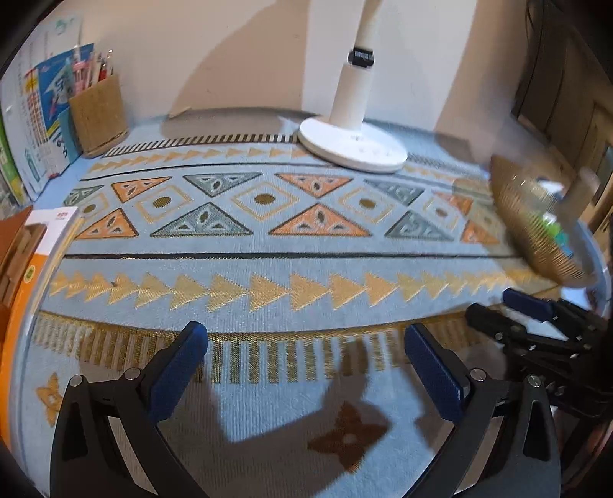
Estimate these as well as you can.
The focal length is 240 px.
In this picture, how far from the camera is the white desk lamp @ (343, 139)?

28.0 cm

